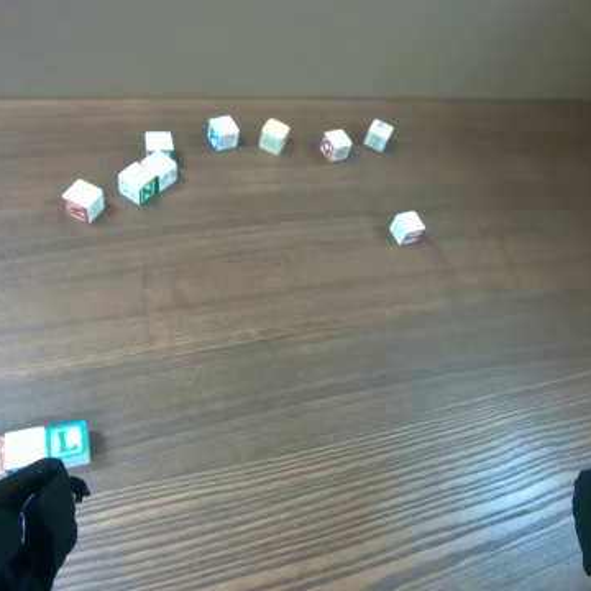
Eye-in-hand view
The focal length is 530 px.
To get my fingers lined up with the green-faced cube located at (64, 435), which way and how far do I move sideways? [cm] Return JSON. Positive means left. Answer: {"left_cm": 22.5}
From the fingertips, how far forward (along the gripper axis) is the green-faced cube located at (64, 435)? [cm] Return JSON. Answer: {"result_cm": 27.6}
